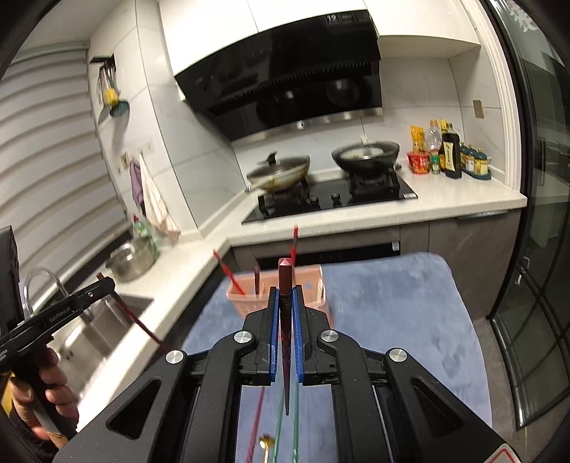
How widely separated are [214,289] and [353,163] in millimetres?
739

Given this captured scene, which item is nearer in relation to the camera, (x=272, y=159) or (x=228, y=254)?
(x=228, y=254)

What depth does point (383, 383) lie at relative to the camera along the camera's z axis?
6.2 cm

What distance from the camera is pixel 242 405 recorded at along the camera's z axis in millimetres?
327

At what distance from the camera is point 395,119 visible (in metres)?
0.98

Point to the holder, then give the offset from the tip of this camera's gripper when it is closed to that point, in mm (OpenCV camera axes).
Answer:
(246, 299), offset (-75, 75, 265)

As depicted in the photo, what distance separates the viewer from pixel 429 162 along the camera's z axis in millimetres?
905

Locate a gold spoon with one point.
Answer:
(266,443)

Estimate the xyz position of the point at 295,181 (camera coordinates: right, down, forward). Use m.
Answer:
(0.040, -0.261, 0.969)

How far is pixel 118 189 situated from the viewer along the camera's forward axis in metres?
0.92

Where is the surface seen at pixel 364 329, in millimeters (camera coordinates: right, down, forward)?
(163, 188, 414)

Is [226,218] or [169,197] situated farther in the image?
[226,218]

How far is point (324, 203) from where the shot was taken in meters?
0.91

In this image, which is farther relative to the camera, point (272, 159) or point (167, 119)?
point (272, 159)

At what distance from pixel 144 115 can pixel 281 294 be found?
1.00 meters

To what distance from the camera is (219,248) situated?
828 millimetres

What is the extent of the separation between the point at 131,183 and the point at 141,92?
0.43m

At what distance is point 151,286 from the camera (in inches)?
27.45

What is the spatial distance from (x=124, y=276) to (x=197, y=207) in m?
0.46

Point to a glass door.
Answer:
(542, 285)
